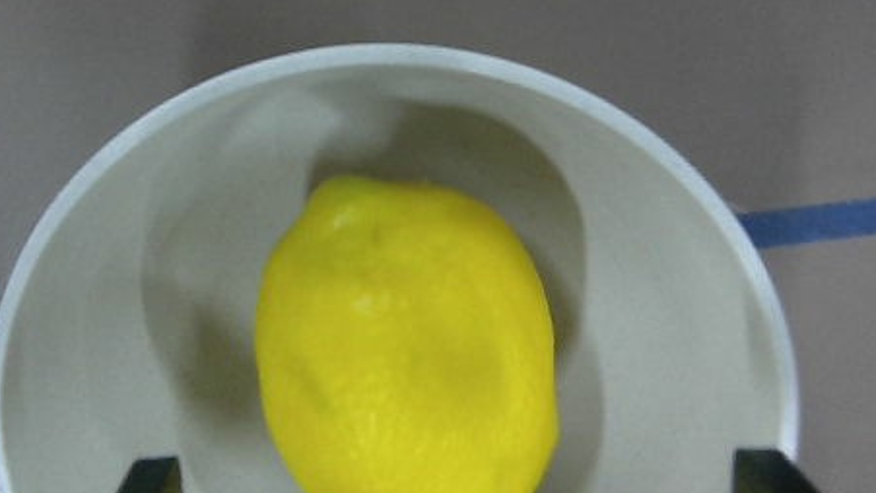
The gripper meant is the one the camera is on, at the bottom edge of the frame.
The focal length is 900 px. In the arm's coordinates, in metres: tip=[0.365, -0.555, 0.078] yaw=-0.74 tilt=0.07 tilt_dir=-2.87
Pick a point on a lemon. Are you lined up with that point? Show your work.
Lemon: at (404, 363)
Spot straight below the gripper: (447, 415)
Gap right in the image ~ -0.008 m
Gap up in the image ~ 0.010 m
Image right, in the arm's axes = (cos(yaw), sin(yaw)) = (cos(-0.74), sin(-0.74)) = (0.738, -0.674)
Image up, in the arm's axes = (-sin(yaw), cos(yaw)) = (0.674, 0.738)
Move = gap right * image right + gap up * image up = -0.008 * (0.738, -0.674) + 0.010 * (0.674, 0.738) = (0.001, 0.013) m
Goal = tip + move = (0.365, -0.555) + (0.001, 0.013) = (0.366, -0.542) m
Length of the move = sqrt(0.001**2 + 0.013**2) = 0.013 m
Lined up (within 0.02 m)? 0.013 < 0.02, so yes
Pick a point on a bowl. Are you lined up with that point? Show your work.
Bowl: at (72, 268)
Spot straight below the gripper: (447, 415)
Gap right in the image ~ -0.072 m
Gap up in the image ~ 0.033 m
Image right, in the arm's axes = (cos(yaw), sin(yaw)) = (cos(-0.74), sin(-0.74)) = (0.738, -0.674)
Image up, in the arm's axes = (-sin(yaw), cos(yaw)) = (0.674, 0.738)
Move = gap right * image right + gap up * image up = -0.072 * (0.738, -0.674) + 0.033 * (0.674, 0.738) = (-0.031, 0.073) m
Goal = tip + move = (0.365, -0.555) + (-0.031, 0.073) = (0.334, -0.482) m
Length of the move = sqrt((-0.031)**2 + 0.073**2) = 0.079 m
Lined up (within 0.02 m)? 0.079 >= 0.02, so no
